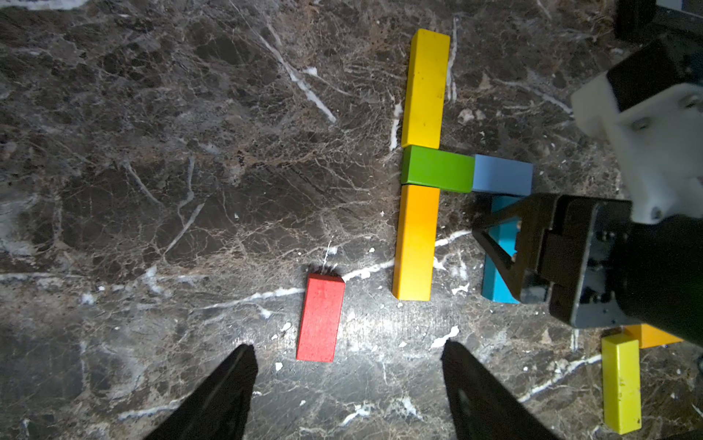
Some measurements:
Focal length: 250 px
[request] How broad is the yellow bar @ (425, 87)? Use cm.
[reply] 3.3 centimetres
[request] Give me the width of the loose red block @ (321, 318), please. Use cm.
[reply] 3.1 centimetres
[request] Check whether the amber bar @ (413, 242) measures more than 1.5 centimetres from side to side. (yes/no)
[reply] yes
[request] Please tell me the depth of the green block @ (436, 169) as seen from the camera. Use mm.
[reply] 208 millimetres
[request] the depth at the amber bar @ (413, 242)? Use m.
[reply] 0.207 metres
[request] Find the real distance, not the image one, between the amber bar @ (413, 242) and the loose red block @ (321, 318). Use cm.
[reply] 9.4 centimetres
